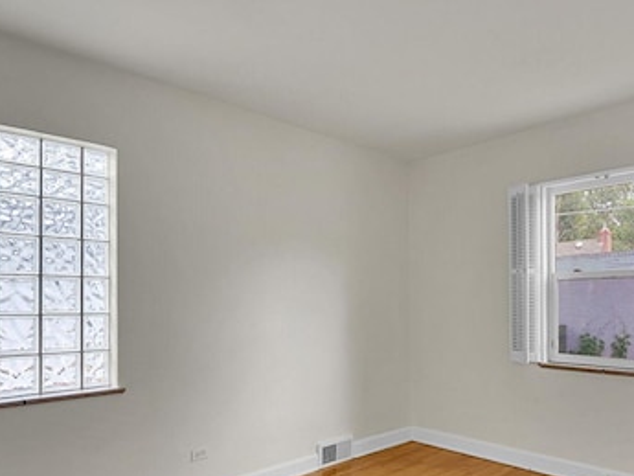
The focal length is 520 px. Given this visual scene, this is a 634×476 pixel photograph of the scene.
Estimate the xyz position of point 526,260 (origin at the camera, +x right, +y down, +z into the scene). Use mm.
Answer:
(1674, 183, 3960)

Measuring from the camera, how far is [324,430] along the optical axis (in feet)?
13.3

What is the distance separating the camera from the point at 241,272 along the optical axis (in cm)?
373

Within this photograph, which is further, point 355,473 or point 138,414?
point 355,473

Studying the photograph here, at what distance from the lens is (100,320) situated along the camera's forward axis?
3.17 m

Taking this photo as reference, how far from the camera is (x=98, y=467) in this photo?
9.68 ft

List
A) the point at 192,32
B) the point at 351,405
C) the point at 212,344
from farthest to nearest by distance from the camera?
the point at 351,405
the point at 212,344
the point at 192,32

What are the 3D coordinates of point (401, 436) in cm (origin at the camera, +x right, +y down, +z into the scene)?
(81, 188, 464)

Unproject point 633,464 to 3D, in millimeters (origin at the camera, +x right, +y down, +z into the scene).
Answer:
(2176, 1552, 3204)

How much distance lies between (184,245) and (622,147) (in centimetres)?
306

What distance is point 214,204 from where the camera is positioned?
3.63 metres

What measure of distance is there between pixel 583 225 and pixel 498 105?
1.11 m

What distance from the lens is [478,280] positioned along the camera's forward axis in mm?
4356

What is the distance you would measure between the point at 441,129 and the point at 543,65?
1.22 m

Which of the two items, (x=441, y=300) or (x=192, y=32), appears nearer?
(x=192, y=32)

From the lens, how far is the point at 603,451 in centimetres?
336

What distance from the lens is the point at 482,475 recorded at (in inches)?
144

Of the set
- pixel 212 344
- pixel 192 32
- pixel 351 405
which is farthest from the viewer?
pixel 351 405

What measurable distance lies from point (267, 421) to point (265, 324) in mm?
715

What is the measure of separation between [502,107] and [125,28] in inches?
95.2

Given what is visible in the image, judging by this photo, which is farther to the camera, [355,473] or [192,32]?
[355,473]

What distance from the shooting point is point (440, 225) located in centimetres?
475

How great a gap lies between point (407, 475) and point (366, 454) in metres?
0.61
